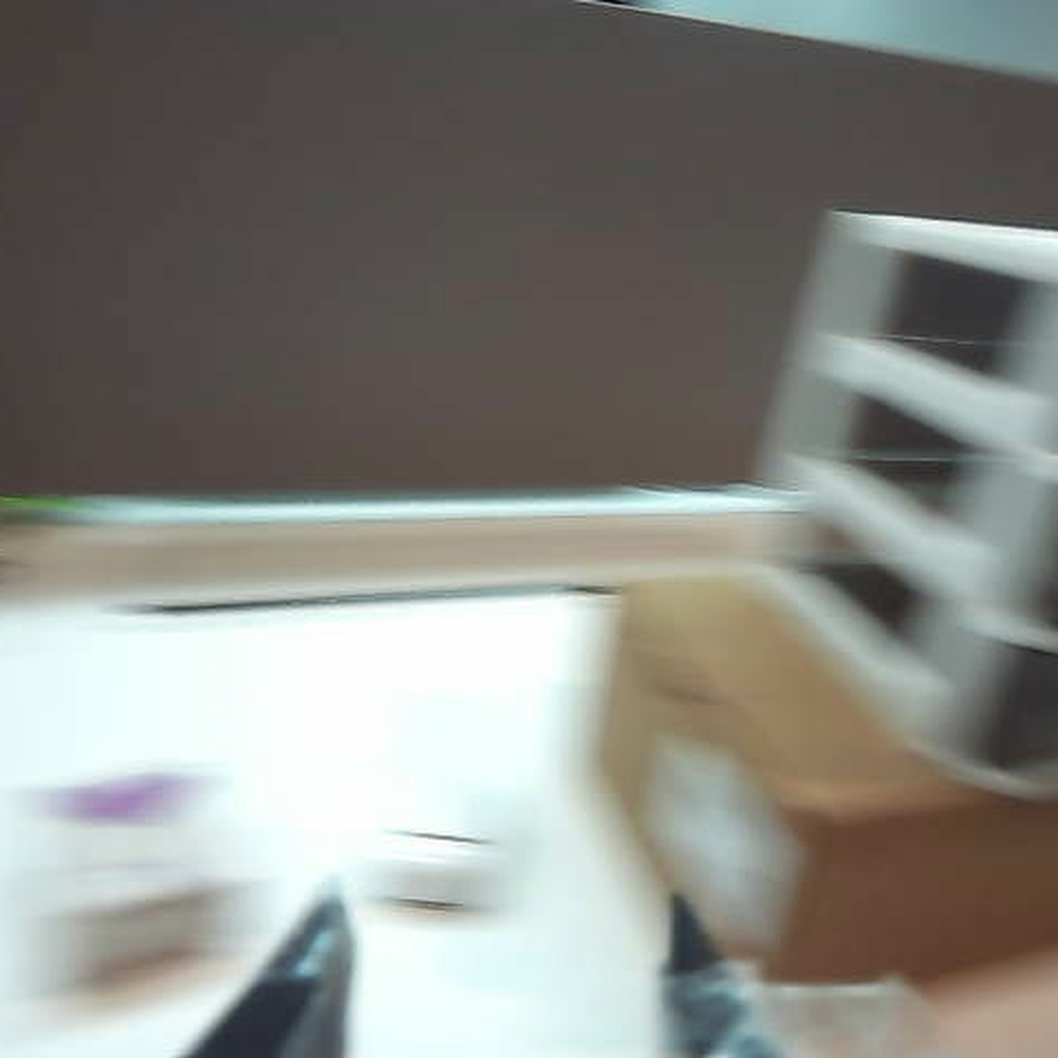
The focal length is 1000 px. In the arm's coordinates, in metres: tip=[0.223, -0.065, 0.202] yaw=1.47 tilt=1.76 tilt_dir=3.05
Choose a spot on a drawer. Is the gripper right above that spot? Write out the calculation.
Drawer: pixel (1028, 483)
Going straight down, the gripper lands: below the image
Offset right in the image: about 0.132 m
Offset up in the image: about 0.204 m
Image right, in the arm's axes = (cos(yaw), sin(yaw)) = (cos(1.47), sin(1.47)) = (0.101, 0.995)
Image up, in the arm's axes = (-sin(yaw), cos(yaw)) = (-0.995, 0.101)
Move = offset right * image right + offset up * image up = 0.132 * (0.101, 0.995) + 0.204 * (-0.995, 0.101) = (-0.190, 0.152) m
Goal = tip + move = (0.223, -0.065) + (-0.190, 0.152) = (0.033, 0.087) m
Distance to move = sqrt((-0.190)^2 + 0.152^2) = 0.243 m
Lined up (within 0.02 m)? 0.243 >= 0.02, so no
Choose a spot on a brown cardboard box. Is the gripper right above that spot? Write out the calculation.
Brown cardboard box: pixel (918, 860)
Going straight down, the gripper lands: below the image
Offset right in the image: about 0.119 m
Offset up in the image: about 0.192 m
Image right, in the arm's axes = (cos(yaw), sin(yaw)) = (cos(1.47), sin(1.47)) = (0.101, 0.995)
Image up, in the arm's axes = (-sin(yaw), cos(yaw)) = (-0.995, 0.101)
Move = offset right * image right + offset up * image up = 0.119 * (0.101, 0.995) + 0.192 * (-0.995, 0.101) = (-0.179, 0.138) m
Goal = tip + move = (0.223, -0.065) + (-0.179, 0.138) = (0.044, 0.073) m
Distance to move = sqrt((-0.179)^2 + 0.138^2) = 0.226 m
Lined up (within 0.02 m)? 0.226 >= 0.02, so no
